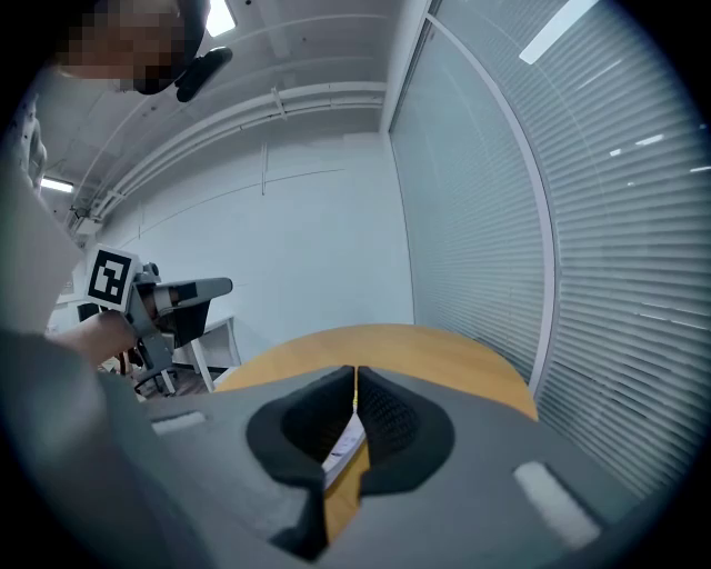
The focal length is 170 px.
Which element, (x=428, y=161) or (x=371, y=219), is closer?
(x=428, y=161)

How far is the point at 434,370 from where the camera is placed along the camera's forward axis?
0.457 meters

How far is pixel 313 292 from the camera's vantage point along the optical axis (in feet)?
5.573

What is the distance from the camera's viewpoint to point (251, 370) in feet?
1.796

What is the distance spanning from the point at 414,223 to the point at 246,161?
7.104 feet

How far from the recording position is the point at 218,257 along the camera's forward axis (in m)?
1.637

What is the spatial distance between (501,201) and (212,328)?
2.241m

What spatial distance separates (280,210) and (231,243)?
0.697 m

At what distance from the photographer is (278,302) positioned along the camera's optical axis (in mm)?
1693

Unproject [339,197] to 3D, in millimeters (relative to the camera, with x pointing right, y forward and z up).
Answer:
(-195, 1669, 928)

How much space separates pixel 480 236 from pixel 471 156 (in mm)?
359

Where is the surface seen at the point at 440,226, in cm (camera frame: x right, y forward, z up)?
(48.7, 89.9, 34.0)

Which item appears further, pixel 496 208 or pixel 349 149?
pixel 349 149

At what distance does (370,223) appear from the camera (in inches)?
66.01

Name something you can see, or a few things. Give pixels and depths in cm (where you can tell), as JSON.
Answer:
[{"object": "table", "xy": [379, 345], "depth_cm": 69.8}, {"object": "book", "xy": [346, 445]}]

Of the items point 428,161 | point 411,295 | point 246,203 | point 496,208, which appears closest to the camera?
point 496,208

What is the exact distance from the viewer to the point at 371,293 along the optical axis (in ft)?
5.589

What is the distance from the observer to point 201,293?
17.6 cm
